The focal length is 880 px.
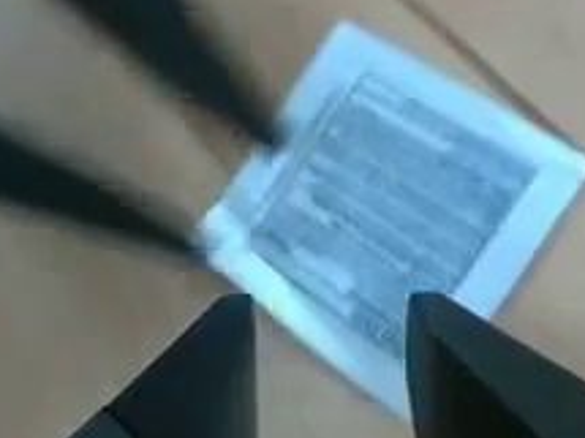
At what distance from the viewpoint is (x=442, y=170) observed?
0.145m

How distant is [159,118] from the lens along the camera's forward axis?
0.167 m

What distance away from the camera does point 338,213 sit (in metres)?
0.150

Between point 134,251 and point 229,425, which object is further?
point 134,251

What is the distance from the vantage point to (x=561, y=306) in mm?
134

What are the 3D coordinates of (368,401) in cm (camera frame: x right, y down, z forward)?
(1.2, 2.9, 14.2)

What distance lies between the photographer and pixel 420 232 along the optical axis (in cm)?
14.4

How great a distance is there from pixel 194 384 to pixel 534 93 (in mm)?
86

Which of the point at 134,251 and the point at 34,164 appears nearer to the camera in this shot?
the point at 34,164

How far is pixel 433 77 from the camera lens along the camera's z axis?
149mm

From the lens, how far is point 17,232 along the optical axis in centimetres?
17.3

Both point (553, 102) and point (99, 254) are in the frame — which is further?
point (99, 254)

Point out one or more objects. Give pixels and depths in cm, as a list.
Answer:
- small white printed packet [401, 210]: 14.6 cm

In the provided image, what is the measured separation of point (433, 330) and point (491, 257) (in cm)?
4.2

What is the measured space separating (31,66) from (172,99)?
0.035 meters

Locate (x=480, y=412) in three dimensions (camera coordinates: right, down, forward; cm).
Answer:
(1.8, 1.9, 8.8)

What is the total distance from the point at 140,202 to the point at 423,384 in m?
0.042

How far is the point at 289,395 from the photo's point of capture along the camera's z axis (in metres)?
0.146
